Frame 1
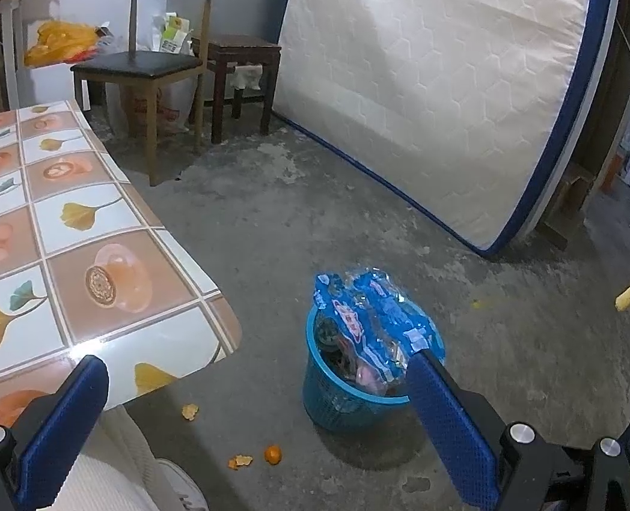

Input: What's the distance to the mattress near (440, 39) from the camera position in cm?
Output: 114.1 cm
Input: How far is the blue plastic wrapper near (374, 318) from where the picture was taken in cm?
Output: 60.7 cm
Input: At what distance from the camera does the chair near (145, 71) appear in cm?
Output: 97.3 cm
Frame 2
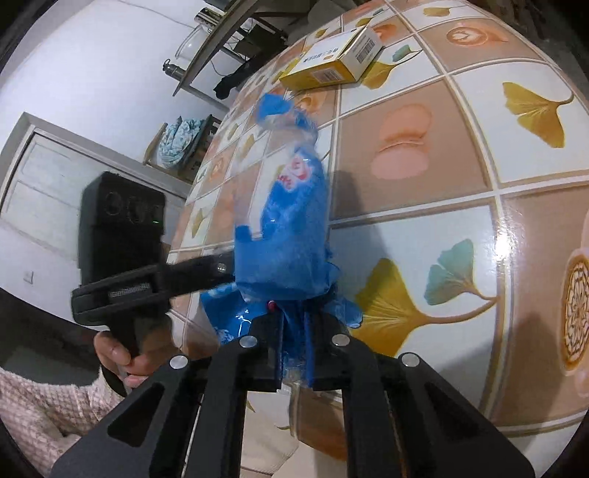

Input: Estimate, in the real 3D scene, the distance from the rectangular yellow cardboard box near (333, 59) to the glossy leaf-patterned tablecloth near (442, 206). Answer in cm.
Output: 15.8 cm
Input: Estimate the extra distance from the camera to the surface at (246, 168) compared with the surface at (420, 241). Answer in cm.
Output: 17.3 cm
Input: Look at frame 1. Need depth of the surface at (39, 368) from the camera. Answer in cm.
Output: 17.5 cm
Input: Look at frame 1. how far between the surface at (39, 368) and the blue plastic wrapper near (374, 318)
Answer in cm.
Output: 50.9 cm
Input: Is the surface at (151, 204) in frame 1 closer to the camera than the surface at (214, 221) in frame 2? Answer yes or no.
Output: no
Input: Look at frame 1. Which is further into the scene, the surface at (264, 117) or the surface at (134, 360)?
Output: the surface at (264, 117)
